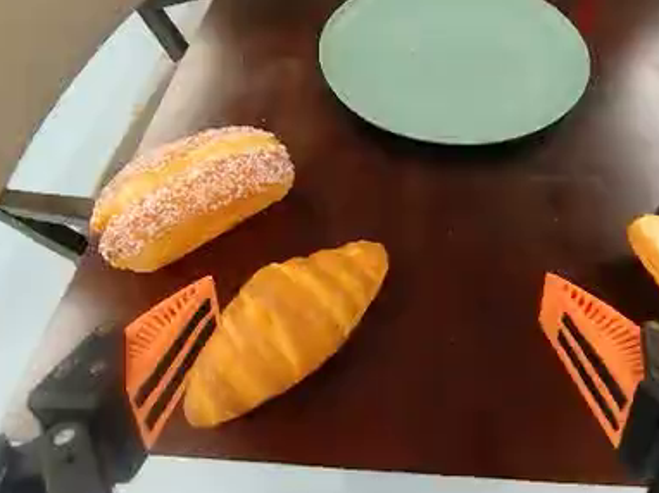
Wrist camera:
Input: The sugared pastry would end up on which side, left or right, if the picture were turned through 180°?
Output: right
Input: With sorted(objs, key=lambda o: -o.x), would the sugared pastry appear after or before a detection at the image's centre column?
Output: after
